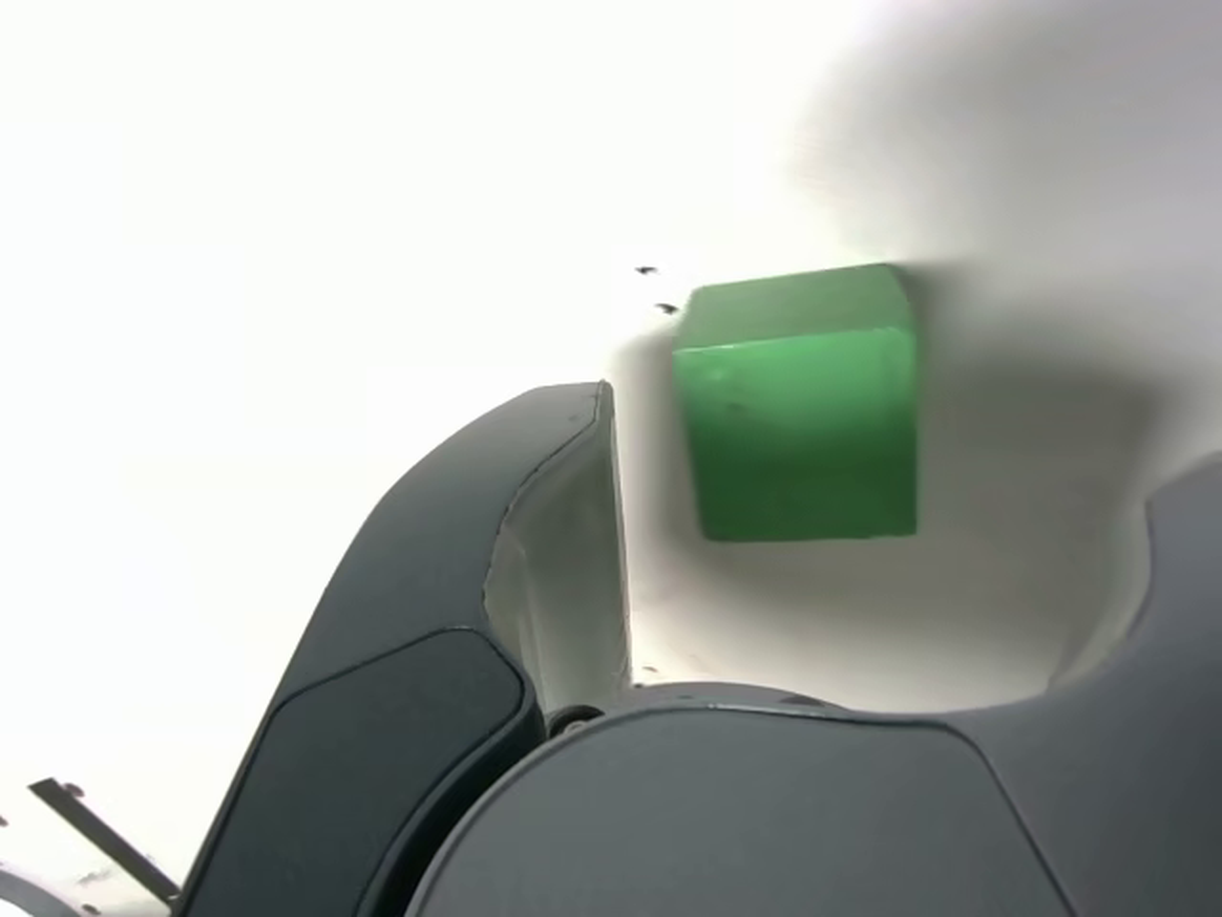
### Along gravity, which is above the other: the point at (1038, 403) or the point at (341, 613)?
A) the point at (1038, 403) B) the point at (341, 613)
B

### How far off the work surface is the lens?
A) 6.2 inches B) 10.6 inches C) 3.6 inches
A

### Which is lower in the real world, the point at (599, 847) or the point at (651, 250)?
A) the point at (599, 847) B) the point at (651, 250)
B

